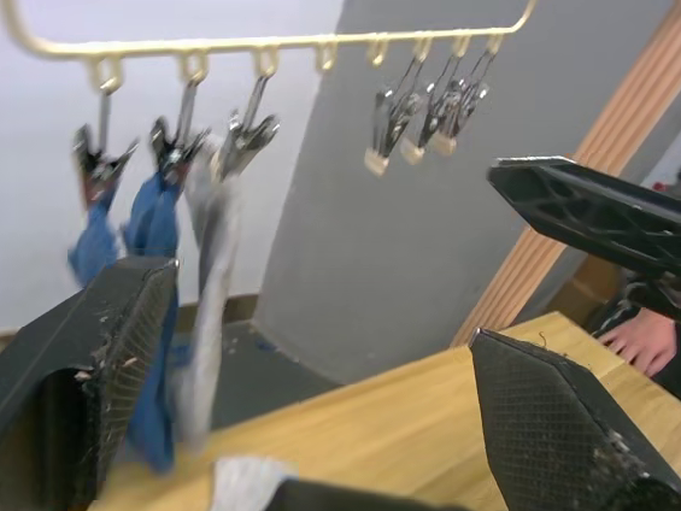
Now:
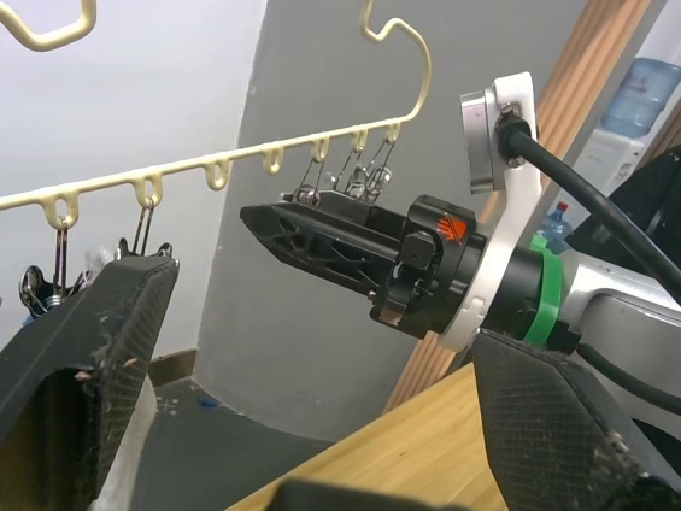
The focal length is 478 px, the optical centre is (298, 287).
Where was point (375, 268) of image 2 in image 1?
moved
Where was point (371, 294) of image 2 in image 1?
moved
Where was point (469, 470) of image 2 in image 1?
hidden
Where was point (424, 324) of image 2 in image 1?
moved
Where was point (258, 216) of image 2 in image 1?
moved
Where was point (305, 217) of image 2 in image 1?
moved
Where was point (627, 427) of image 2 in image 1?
on the gripper
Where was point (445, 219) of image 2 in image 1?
moved
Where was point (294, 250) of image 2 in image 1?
moved
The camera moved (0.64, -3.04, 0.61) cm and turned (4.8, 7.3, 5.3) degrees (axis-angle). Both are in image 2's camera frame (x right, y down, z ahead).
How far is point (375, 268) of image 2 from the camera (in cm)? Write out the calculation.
Same point in image 1: it moved, so can't triangulate
Depth by eye ≈ 20.1 cm
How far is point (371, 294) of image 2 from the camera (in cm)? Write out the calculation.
Same point in image 1: it moved, so can't triangulate
Depth by eye ≈ 20.6 cm
